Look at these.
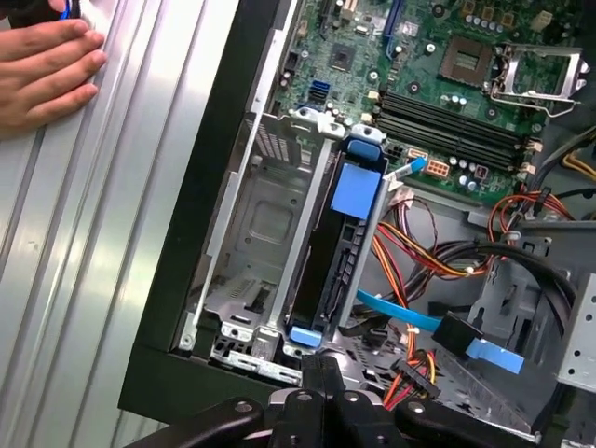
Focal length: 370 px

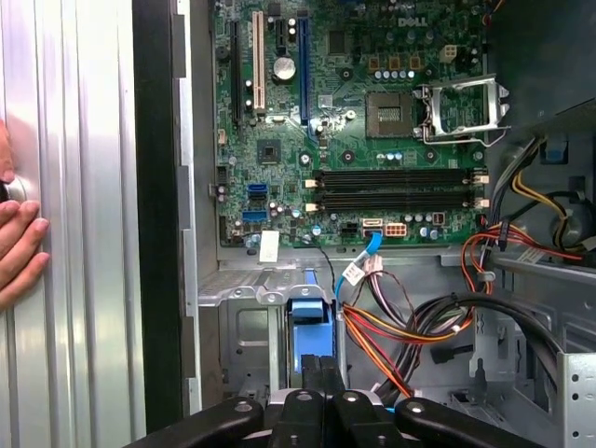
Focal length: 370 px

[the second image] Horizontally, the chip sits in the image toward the right.
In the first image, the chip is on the right.
